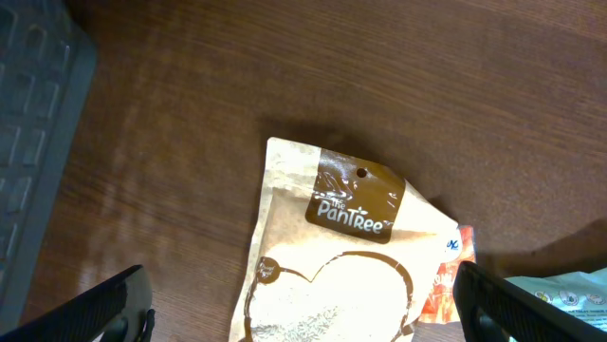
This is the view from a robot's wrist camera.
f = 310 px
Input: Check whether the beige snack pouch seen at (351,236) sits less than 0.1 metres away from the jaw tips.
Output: No
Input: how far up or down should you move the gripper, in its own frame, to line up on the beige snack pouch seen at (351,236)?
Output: 0.081 metres down
